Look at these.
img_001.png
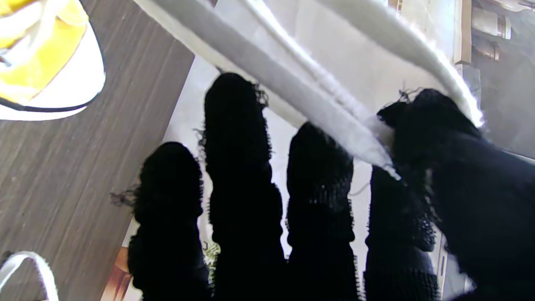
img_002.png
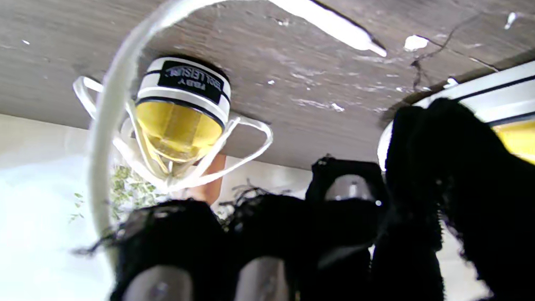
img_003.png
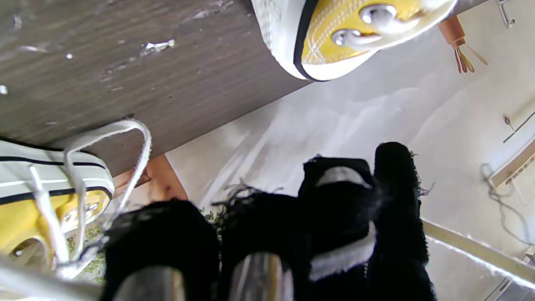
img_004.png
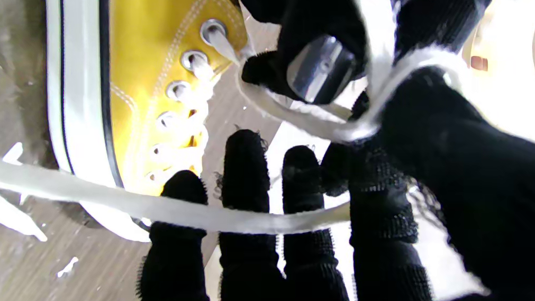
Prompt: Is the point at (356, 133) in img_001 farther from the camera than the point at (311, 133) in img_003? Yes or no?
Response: no

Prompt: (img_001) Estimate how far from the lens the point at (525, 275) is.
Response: 4.7 cm

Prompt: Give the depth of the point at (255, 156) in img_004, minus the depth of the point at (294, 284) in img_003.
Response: 5.4 cm

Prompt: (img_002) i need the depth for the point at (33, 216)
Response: 47.1 cm

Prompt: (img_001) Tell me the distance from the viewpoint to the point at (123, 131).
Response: 36.6 cm

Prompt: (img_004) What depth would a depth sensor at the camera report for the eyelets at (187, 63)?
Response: 13.4 cm

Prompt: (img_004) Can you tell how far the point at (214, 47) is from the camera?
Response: 13.0 cm

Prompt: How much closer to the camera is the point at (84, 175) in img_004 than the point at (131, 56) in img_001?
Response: 17.6 cm

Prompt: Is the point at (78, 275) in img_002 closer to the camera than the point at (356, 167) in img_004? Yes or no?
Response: no

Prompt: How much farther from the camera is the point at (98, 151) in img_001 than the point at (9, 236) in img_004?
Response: 17.3 cm

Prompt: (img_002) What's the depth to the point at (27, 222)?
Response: 46.8 cm

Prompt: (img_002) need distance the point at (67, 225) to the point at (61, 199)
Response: 4.2 cm

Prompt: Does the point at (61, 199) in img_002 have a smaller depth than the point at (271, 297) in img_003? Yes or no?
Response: no

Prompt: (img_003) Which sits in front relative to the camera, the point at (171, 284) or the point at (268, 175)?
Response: the point at (171, 284)

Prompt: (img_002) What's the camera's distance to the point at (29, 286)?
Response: 44.6 cm

